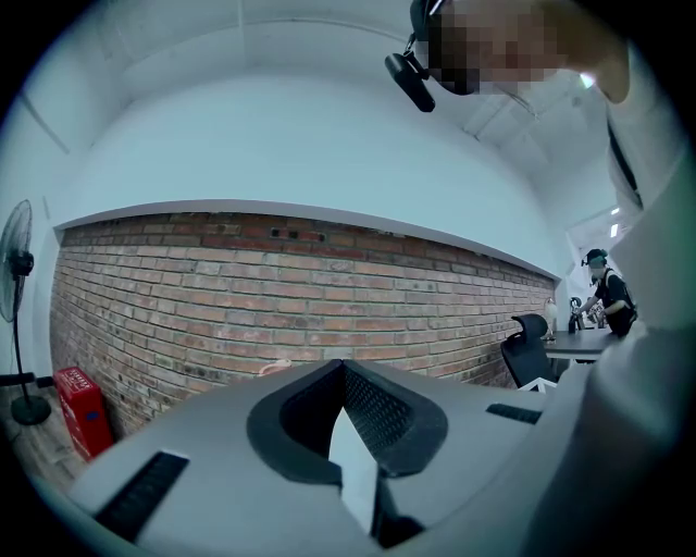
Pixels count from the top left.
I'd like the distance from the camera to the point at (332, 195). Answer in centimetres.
59.4 centimetres
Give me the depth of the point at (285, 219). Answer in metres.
0.671 metres
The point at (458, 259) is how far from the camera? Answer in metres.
0.864 metres
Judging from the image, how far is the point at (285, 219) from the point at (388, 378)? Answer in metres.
0.733 metres
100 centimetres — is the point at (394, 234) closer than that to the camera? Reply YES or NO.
YES
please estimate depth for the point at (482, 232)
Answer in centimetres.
79.3 centimetres
